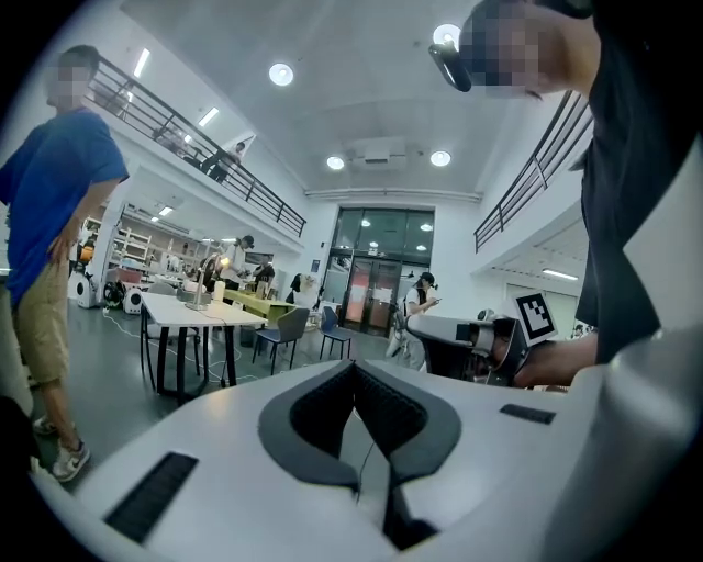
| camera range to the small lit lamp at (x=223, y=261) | 1.017m. |
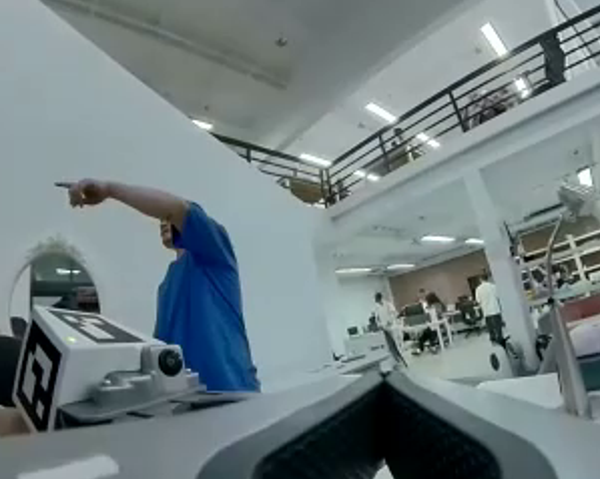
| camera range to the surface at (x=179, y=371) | 0.188m. |
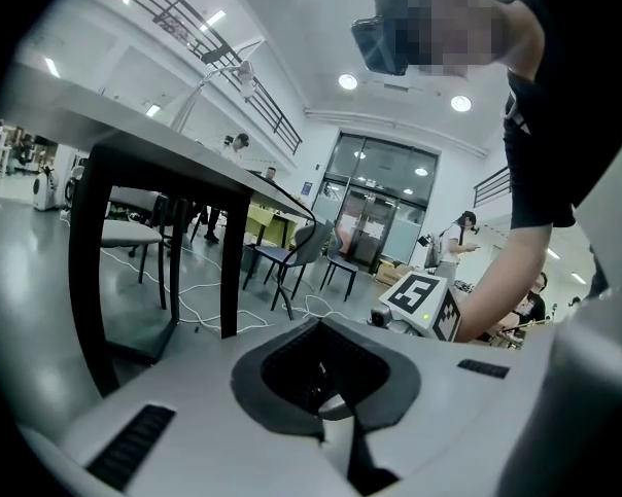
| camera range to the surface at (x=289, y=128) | 4.244m. |
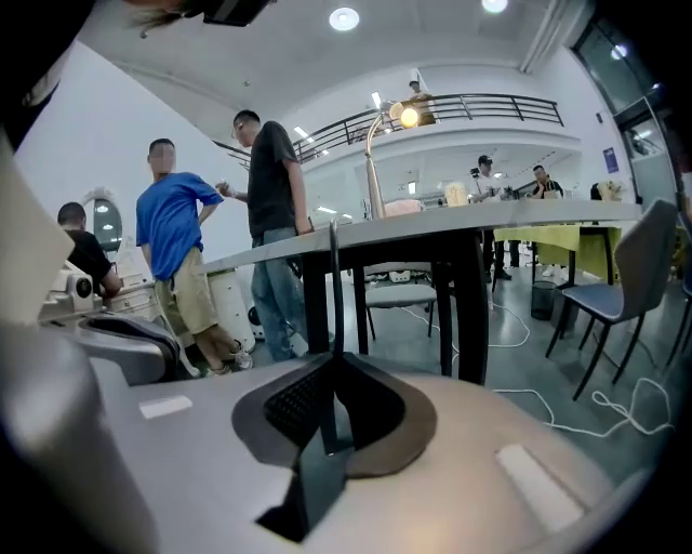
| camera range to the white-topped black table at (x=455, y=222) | 0.093m. |
